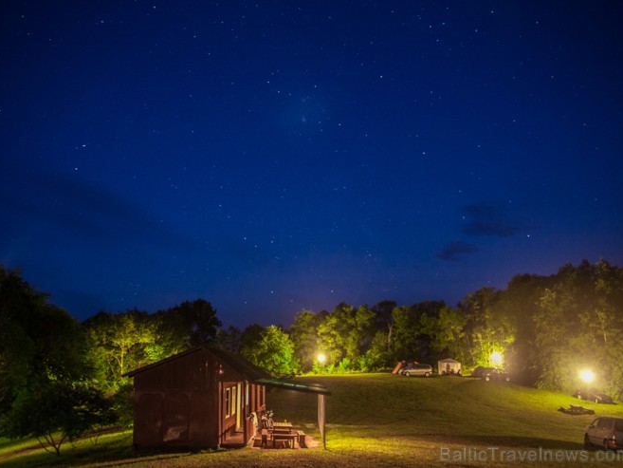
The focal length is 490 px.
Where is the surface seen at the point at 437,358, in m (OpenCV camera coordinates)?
(18.82, 18.58, 74.08)

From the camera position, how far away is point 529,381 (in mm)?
55663

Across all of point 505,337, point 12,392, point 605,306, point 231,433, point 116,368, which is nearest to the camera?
point 231,433

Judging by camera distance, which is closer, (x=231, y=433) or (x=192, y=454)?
(x=192, y=454)

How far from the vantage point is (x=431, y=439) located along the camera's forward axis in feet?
73.7

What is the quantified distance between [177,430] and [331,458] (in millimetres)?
7337

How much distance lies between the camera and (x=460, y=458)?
55.7 feet

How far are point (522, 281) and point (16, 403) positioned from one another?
64.5 m

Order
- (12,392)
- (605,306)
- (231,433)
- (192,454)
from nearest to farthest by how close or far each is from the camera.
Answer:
(192,454) < (231,433) < (12,392) < (605,306)

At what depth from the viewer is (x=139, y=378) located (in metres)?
21.2

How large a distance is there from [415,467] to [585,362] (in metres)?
40.3

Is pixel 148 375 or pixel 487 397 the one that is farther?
pixel 487 397

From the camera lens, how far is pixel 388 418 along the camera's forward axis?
31118mm

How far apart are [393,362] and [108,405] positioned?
54236 millimetres

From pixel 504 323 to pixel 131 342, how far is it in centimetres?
4790

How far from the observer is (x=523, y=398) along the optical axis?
140 feet

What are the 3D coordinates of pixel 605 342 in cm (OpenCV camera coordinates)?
(2748, 1012, 4669)

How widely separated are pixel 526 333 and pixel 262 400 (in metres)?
44.1

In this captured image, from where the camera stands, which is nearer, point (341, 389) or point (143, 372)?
point (143, 372)

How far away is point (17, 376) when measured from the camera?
2837 centimetres

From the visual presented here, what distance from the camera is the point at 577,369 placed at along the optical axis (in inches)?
1875

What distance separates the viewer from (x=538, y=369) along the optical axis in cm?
5694

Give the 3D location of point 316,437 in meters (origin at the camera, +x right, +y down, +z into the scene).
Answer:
(0.22, 9.72, 23.62)
